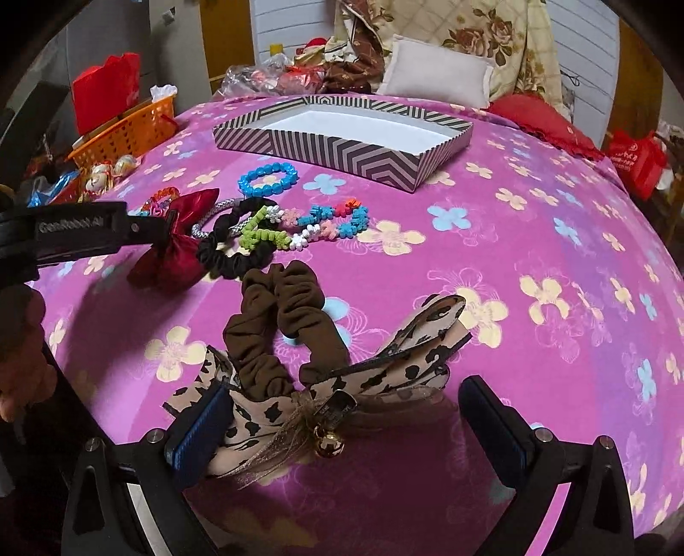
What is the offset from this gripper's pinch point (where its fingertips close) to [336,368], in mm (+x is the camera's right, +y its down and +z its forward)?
(-4, -10, -25)

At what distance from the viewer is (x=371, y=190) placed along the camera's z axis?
0.219 meters

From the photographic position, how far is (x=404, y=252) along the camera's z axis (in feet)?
0.553

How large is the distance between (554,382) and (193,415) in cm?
17.1

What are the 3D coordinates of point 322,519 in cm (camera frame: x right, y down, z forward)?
(-0.9, 8.6, 7.9)

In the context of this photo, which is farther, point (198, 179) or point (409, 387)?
point (198, 179)

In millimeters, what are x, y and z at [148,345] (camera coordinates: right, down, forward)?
(-121, 26, 129)

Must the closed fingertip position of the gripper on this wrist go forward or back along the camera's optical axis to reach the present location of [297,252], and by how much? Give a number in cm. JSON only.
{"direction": "forward", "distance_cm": 4.1}

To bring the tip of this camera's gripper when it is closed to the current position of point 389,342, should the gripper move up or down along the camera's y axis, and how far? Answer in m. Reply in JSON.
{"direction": "up", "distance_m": 0.021}

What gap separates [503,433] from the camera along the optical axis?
6.7 cm

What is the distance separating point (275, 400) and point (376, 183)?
207 mm

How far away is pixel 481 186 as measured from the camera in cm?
23.3

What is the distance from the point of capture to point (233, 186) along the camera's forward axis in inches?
9.40

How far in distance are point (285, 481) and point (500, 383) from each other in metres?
0.110

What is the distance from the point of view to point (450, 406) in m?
0.107

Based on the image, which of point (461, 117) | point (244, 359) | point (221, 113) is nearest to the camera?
point (244, 359)

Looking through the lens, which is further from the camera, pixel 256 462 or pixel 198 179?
pixel 198 179

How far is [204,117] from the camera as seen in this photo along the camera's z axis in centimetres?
53.9

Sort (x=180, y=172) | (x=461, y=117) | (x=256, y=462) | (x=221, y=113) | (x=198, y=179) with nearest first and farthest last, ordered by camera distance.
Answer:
(x=256, y=462)
(x=198, y=179)
(x=180, y=172)
(x=461, y=117)
(x=221, y=113)

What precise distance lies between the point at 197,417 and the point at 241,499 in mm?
46

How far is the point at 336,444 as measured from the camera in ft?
0.292

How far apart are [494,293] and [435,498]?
0.121 metres

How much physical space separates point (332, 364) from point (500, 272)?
131 mm

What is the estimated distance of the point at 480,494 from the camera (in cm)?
8.0

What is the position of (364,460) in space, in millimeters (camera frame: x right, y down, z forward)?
(8, 65, 95)

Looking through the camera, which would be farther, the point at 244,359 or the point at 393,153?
the point at 393,153

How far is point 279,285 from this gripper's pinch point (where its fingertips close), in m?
0.057
